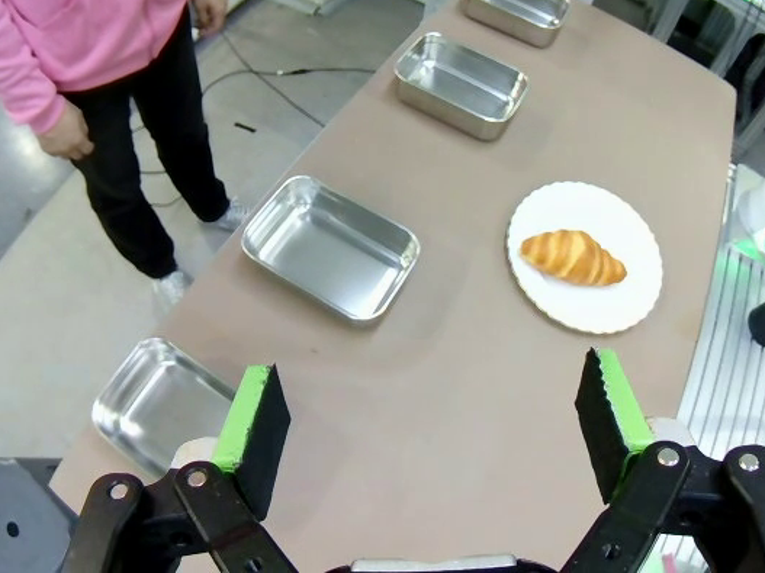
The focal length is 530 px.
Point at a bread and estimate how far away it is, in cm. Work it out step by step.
Location: (568, 254)
Endpoints: (574, 231), (574, 283)
Apparent size = 283 - 231 = 52 px
Physical size ~ 6.6 cm
Depth = focal length * physical size / apparent size = 530 * 6.6 / 52 = 67.3 cm
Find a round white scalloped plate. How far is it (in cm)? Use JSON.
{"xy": [590, 209], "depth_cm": 69.9}
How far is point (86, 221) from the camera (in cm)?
161.7
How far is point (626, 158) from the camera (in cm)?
77.1
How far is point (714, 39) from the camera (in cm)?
224.3
